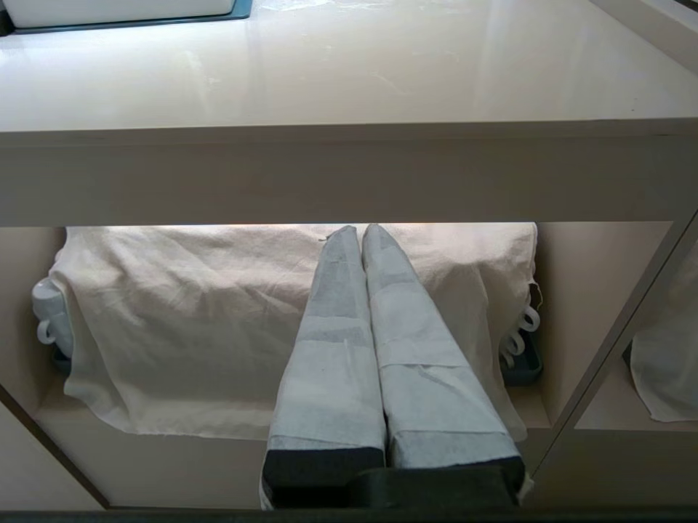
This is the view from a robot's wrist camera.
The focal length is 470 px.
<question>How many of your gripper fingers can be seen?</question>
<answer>Two of my gripper fingers can be seen.</answer>
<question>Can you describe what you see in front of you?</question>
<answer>I see a glossy, pale countertop with an open compartment below it. Inside the compartment, a light cloth is draped over something, with white and dark parts showing at its sides. My gripper points toward it from the bottom of the view.</answer>
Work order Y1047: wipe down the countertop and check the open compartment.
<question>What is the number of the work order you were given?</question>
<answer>Y1047</answer>
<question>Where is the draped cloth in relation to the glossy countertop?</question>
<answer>The draped cloth is in the open compartment below the glossy countertop.</answer>
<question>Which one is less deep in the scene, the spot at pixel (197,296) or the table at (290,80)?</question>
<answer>The table at (290,80).</answer>
